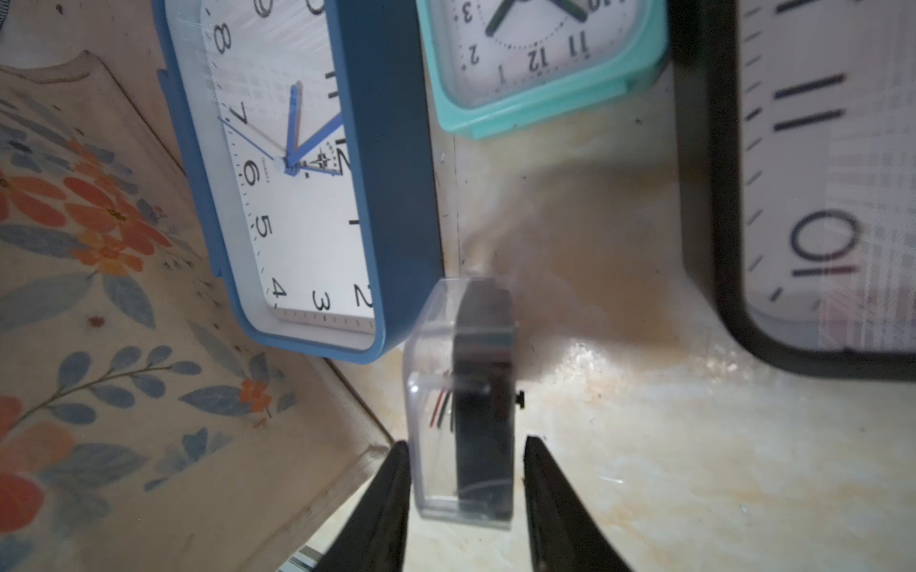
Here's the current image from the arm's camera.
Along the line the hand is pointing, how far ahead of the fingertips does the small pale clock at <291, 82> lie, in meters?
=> 0.076
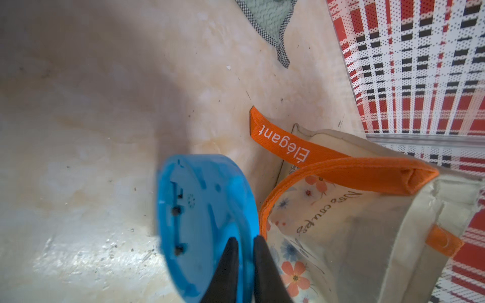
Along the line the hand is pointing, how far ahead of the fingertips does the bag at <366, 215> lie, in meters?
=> 0.050
